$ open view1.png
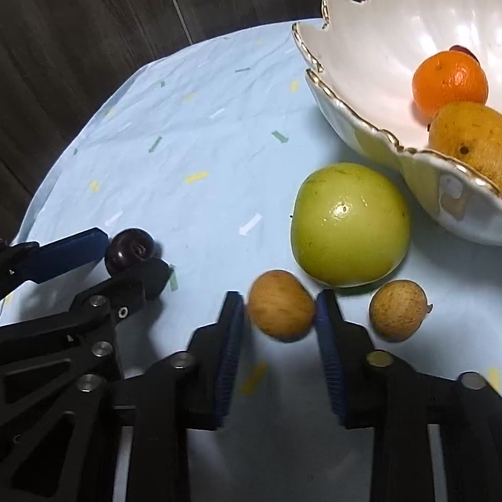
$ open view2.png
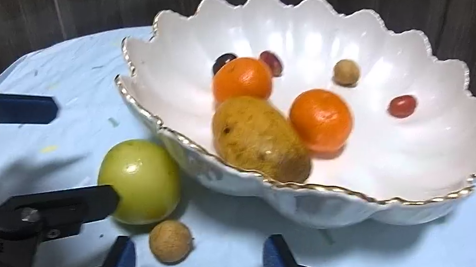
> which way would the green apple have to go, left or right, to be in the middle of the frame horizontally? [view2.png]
Right
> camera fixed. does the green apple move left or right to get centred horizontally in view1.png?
Left
